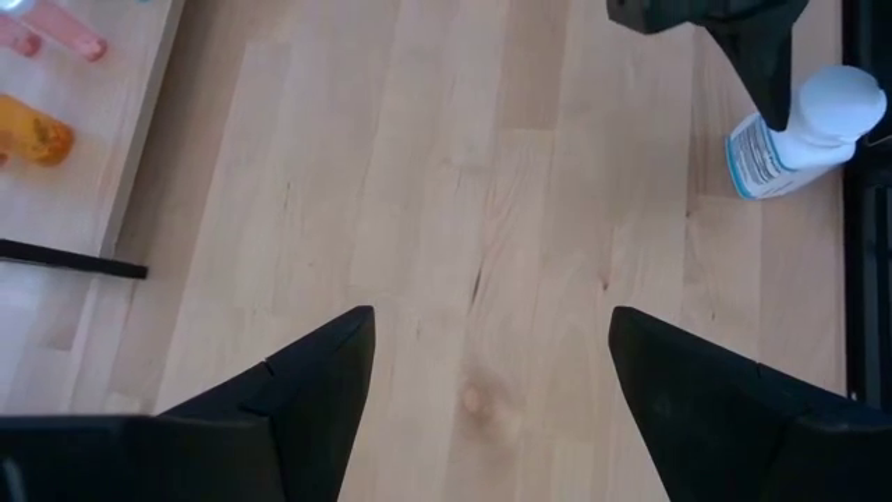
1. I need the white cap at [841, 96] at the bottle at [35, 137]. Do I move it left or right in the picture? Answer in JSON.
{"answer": "left"}
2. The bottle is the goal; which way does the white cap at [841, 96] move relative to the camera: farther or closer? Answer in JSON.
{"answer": "farther"}
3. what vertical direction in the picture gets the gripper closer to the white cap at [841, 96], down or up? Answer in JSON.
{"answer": "up"}
